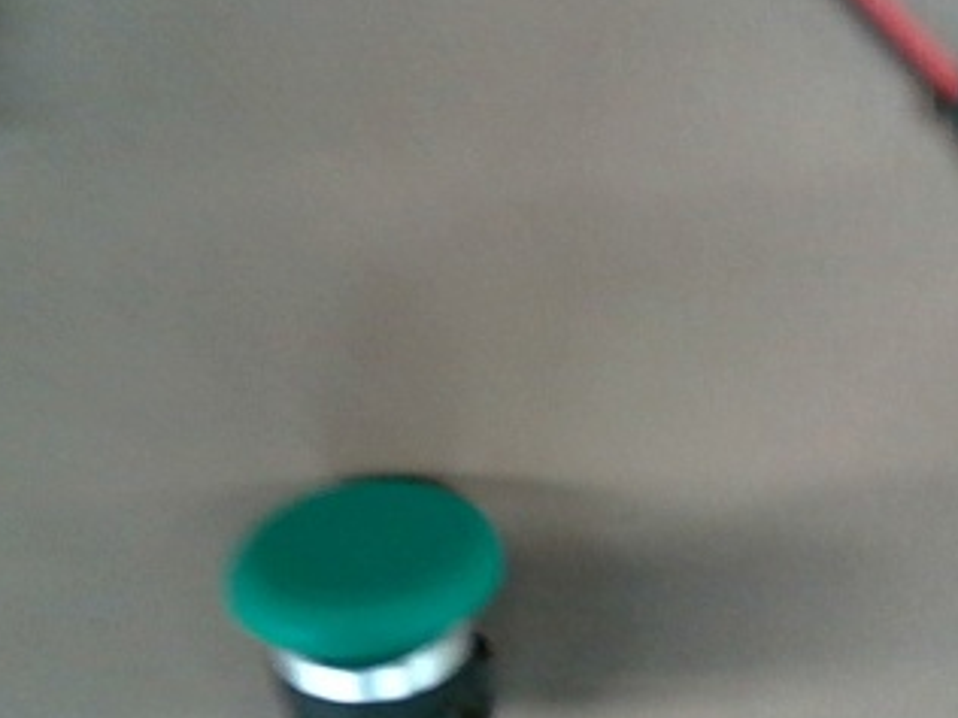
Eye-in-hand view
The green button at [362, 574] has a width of 39 mm.
